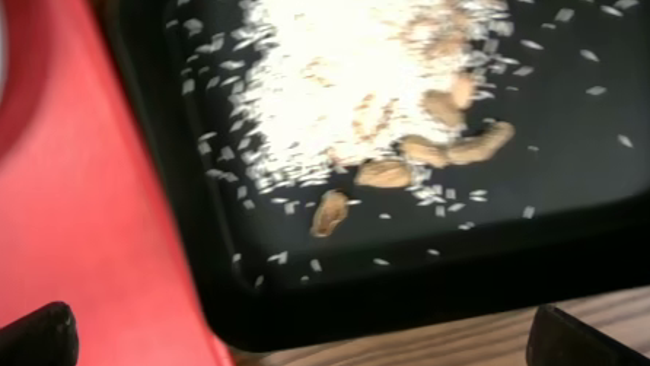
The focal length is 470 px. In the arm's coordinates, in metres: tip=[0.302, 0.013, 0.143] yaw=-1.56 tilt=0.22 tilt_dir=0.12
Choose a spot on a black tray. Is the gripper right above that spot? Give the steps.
Black tray: at (621, 234)
Spot straight below the gripper: (310, 160)
Gap right in the picture ≈ 0.161 m
Gap up in the picture ≈ -0.036 m
Picture right, in the arm's axes = (cos(yaw), sin(yaw)) = (cos(-1.56), sin(-1.56)) = (0.011, -1.000)
Picture up, in the arm's axes = (-sin(yaw), cos(yaw)) = (1.000, 0.011)
Move = gap right × picture right + gap up × picture up = 0.161 × (0.011, -1.000) + (-0.036) × (1.000, 0.011) = (-0.034, -0.161) m
Target = tip + move = (0.302, 0.013) + (-0.034, -0.161) = (0.268, -0.148) m
Length of the move = √((-0.034)² + (-0.161)²) = 0.165 m
Lined up (within 0.02 m)? 0.165 ≥ 0.02, so no
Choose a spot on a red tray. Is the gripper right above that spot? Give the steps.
Red tray: at (51, 210)
Spot straight below the gripper: (310, 160)
Gap right in the picture ≈ -0.139 m
Gap up in the picture ≈ -0.030 m
Picture right, in the arm's axes = (cos(yaw), sin(yaw)) = (cos(-1.56), sin(-1.56)) = (0.011, -1.000)
Picture up, in the arm's axes = (-sin(yaw), cos(yaw)) = (1.000, 0.011)
Move = gap right × picture right + gap up × picture up = -0.139 × (0.011, -1.000) + (-0.030) × (1.000, 0.011) = (-0.032, 0.139) m
Target = tip + move = (0.302, 0.013) + (-0.032, 0.139) = (0.270, 0.152) m
Length of the move = √((-0.032)² + 0.139²) = 0.143 m
Lined up (within 0.02 m)? 0.143 ≥ 0.02, so no
